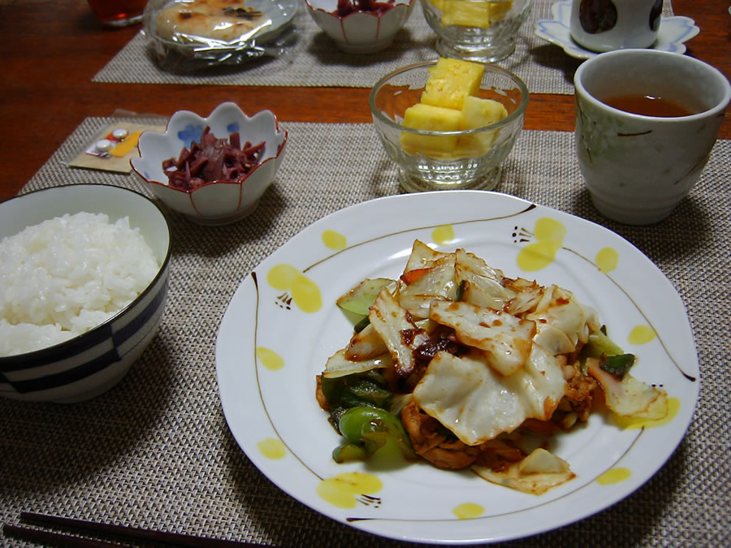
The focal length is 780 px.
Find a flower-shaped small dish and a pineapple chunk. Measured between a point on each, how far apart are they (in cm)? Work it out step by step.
Flower-shaped small dish: pixel (212, 192), depth: about 50.3 cm
Pineapple chunk: pixel (452, 83), depth: about 52.0 cm
Offset across the image: about 17.4 cm
Depth offset = 52.0 - 50.3 = 1.7 cm
Straight-line distance = sqrt(offset across the image^2 + depth offset^2) = sqrt(17.4^2 + 1.7^2) = 17.5 cm
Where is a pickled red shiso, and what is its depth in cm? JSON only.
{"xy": [213, 161], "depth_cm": 53.0}
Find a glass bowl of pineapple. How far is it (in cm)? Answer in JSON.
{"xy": [448, 122], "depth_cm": 50.4}
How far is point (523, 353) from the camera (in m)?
0.37
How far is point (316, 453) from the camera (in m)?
0.38
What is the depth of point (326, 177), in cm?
57.0
